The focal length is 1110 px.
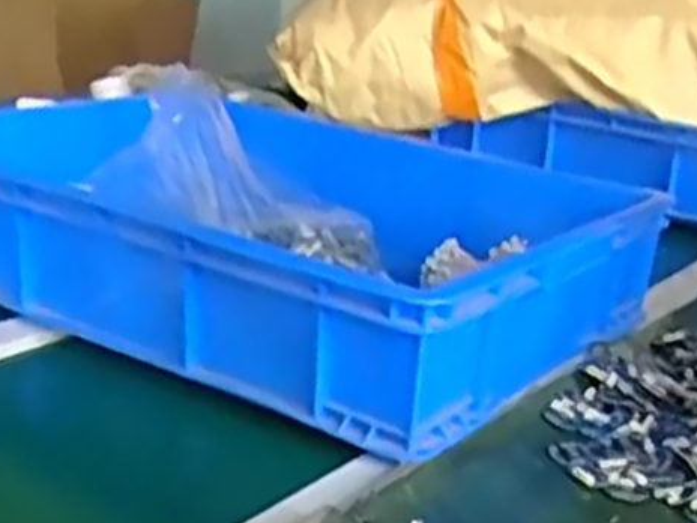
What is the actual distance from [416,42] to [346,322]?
30.30 inches

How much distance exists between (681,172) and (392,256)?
39.9cm

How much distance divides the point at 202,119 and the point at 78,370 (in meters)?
0.291

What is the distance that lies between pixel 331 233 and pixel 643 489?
15.71 inches

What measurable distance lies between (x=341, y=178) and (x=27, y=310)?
42.5cm

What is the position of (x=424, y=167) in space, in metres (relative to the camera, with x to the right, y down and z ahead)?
(0.081, -0.098, 1.180)

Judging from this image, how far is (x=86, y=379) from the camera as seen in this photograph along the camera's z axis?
2.856 feet

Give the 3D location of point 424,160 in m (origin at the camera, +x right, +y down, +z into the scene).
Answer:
(0.080, -0.106, 1.177)

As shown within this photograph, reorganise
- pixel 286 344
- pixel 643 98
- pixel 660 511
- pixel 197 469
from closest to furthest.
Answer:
pixel 660 511, pixel 286 344, pixel 197 469, pixel 643 98

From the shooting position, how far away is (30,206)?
869 millimetres

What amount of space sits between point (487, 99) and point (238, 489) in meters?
0.741

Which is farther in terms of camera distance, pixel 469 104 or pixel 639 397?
pixel 469 104

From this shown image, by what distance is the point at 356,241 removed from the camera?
1.002 metres

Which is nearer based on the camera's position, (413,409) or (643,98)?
(413,409)

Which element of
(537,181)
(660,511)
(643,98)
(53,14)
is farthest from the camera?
(53,14)

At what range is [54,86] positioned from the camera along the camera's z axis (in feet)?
8.040

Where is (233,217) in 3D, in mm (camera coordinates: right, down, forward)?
(-98, -37, 957)

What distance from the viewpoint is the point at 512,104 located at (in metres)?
1.424

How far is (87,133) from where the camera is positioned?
1.112 metres

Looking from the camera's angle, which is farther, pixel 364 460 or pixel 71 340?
pixel 71 340

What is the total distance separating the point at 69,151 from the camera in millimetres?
1090

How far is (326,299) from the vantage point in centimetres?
71.0

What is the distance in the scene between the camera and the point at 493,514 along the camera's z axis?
26.10 inches
